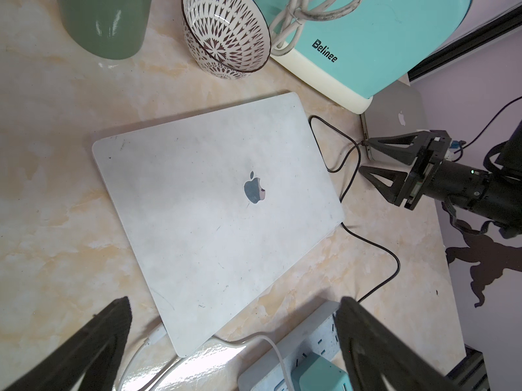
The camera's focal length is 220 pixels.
(1) lateral/vertical alignment correction for the teal charger at x=316, y=375
(Unit: mm) No need to be exact. Answer in JSON. Use signs: + is right and up.
Solution: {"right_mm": 91, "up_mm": -179}
(2) How does the arm need to move the fingertips, in the gripper frame, to reach the glazed green ceramic cup at x=107, y=25? (Unit: mm) No need to be exact. Answer in JSON. Use signs: + is right and up and forward.
Solution: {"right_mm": -109, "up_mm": 122, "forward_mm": 174}
(3) How far forward, along the gripper's axis, is the teal charger at x=316, y=375 from the tips of the jaws? (Unit: mm) No need to be exact. Answer in JSON.
Solution: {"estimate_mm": 60}
